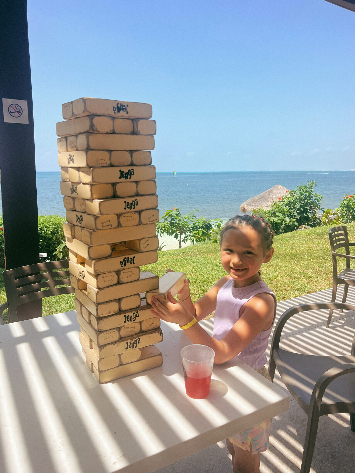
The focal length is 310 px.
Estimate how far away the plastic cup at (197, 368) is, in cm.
98.2
